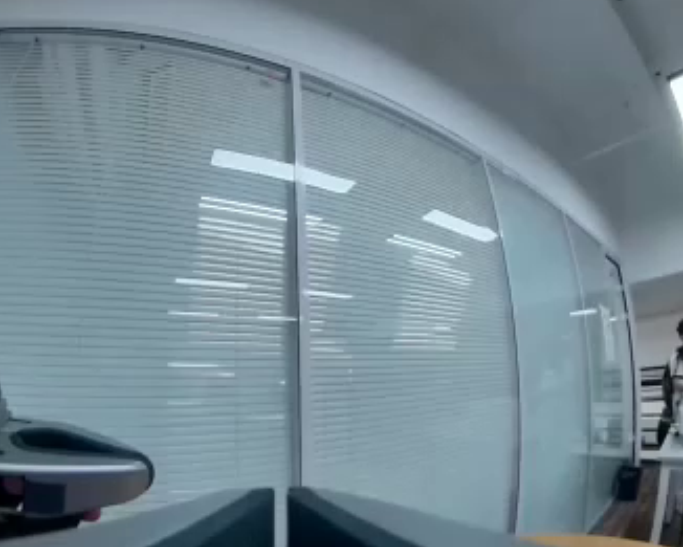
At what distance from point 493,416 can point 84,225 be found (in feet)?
5.15

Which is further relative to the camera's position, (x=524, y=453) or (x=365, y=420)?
(x=524, y=453)

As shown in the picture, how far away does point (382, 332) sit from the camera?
99.5cm

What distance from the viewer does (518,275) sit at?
159.0 cm

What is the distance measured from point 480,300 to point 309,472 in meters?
1.01

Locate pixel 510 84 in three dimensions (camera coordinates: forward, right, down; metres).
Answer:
(2.603, 1.503, -1.670)

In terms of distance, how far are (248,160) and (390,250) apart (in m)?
0.55

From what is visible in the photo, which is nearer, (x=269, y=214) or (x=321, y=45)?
(x=269, y=214)

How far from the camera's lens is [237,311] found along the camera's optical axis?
763 millimetres

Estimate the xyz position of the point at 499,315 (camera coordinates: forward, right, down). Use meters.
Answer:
(1.420, 0.727, 0.171)

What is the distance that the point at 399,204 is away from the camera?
4.020ft

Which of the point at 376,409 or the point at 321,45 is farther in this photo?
the point at 321,45

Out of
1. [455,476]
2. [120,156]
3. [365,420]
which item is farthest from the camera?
[455,476]

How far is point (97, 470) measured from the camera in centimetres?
11.3

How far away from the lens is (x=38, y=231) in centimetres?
54.5

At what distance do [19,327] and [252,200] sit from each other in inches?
26.68

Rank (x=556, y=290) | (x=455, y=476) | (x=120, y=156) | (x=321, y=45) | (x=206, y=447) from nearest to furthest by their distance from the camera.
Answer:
(x=206, y=447) → (x=120, y=156) → (x=455, y=476) → (x=321, y=45) → (x=556, y=290)

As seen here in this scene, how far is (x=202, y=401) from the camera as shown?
0.65 meters

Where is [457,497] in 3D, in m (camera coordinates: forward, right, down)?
(1.002, 0.474, 0.809)

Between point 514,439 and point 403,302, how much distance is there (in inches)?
35.25

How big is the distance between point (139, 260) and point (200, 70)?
2.307 feet

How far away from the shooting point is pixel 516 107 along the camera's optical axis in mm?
2460

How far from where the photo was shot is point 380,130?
1.32m
